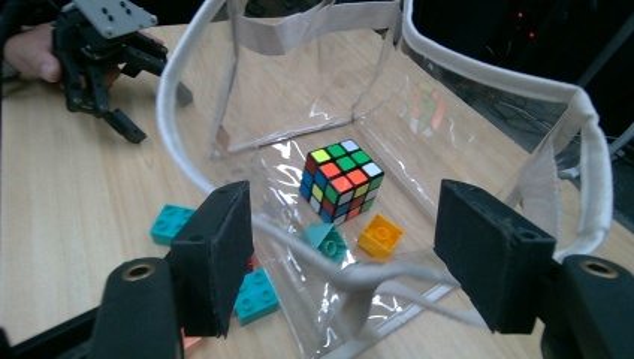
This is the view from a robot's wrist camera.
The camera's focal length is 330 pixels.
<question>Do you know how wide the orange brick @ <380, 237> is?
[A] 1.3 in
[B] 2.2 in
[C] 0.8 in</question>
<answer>[A]</answer>
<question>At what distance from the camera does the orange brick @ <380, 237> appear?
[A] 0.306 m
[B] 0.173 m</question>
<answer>[A]</answer>
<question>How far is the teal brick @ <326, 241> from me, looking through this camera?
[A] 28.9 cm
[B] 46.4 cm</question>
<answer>[A]</answer>
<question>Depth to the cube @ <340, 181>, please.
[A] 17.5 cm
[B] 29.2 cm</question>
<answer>[B]</answer>
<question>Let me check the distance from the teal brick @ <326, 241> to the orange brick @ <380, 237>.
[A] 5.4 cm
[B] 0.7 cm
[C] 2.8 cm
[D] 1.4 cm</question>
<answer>[A]</answer>
